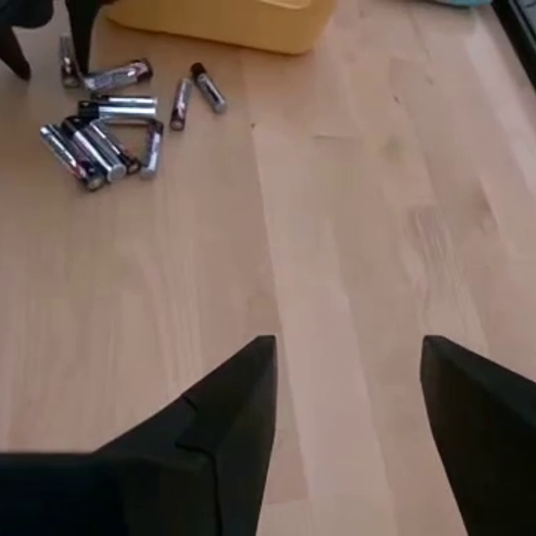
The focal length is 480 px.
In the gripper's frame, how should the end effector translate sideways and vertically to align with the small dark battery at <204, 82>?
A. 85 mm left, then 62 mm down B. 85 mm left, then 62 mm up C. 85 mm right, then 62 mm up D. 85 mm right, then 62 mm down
B

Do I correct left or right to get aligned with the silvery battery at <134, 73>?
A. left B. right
A

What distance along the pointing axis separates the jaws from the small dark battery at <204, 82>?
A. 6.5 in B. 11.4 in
B

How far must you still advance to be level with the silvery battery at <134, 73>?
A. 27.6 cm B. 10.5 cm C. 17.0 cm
A

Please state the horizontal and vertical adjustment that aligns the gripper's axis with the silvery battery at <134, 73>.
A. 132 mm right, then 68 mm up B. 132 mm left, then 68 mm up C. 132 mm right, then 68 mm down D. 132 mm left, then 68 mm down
B

